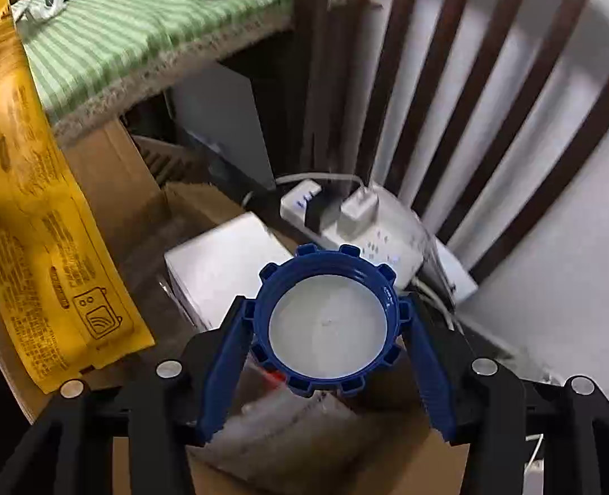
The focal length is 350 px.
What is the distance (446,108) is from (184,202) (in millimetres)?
302

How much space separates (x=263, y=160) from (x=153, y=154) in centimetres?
40.9

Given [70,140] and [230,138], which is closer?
[70,140]

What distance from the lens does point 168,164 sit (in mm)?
1008

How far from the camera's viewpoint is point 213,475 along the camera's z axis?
0.222 metres

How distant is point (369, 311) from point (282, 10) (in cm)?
36.9

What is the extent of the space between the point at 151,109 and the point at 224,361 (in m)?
1.215

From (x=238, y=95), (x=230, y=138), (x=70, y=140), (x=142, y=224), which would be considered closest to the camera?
(x=70, y=140)

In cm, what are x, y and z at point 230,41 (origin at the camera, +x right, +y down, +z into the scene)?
(-8.2, -21.3, 31.1)

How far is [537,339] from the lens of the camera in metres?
0.642

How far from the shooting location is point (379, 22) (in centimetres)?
42.0

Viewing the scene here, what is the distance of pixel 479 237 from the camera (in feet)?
1.386

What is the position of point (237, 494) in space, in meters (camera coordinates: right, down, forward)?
(-0.054, 0.190, 0.213)

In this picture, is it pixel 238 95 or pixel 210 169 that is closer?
pixel 238 95

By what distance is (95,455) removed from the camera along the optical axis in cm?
5.5

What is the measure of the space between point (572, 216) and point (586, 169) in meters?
0.091

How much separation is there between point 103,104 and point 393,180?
354 mm

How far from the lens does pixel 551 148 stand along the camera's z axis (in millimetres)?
350

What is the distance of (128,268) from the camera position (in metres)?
0.274

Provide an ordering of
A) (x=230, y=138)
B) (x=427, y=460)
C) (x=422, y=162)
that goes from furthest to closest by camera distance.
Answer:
(x=230, y=138) > (x=422, y=162) > (x=427, y=460)

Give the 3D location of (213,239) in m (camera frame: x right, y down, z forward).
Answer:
(-0.060, -0.005, 0.221)

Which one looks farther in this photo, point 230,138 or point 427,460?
point 230,138

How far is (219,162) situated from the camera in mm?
1087
